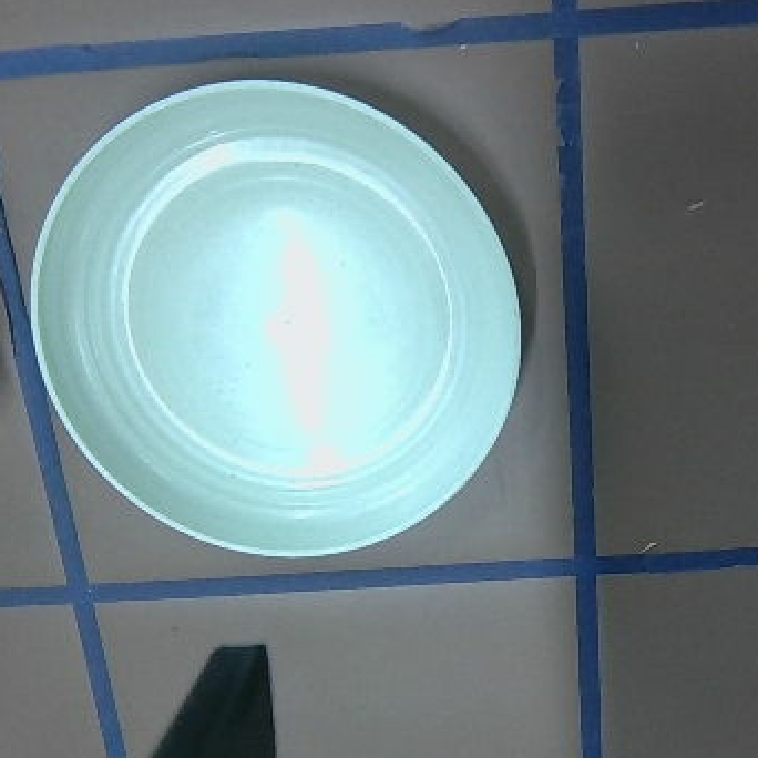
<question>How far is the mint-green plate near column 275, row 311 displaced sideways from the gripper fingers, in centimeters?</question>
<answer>left by 11.5cm</answer>
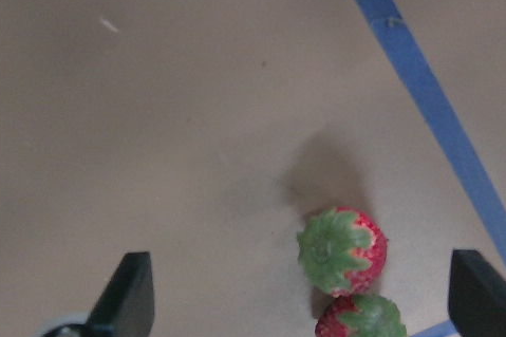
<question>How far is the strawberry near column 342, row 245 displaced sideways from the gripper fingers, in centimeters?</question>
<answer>right by 1.5cm</answer>
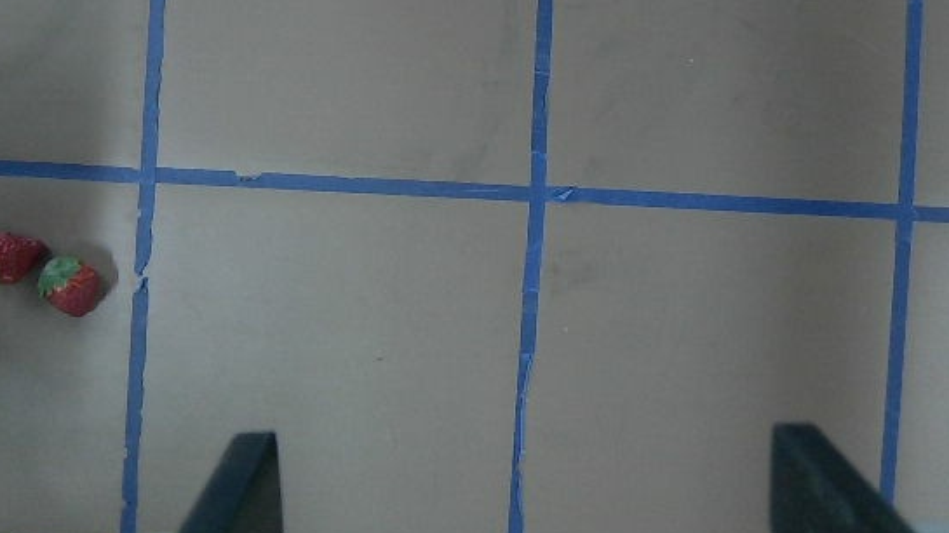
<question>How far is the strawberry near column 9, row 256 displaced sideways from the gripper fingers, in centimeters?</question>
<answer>left by 28.4cm</answer>
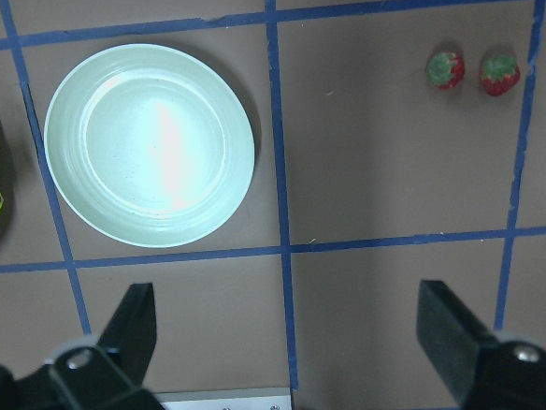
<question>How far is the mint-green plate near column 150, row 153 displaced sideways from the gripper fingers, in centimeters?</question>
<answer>left by 12.0cm</answer>
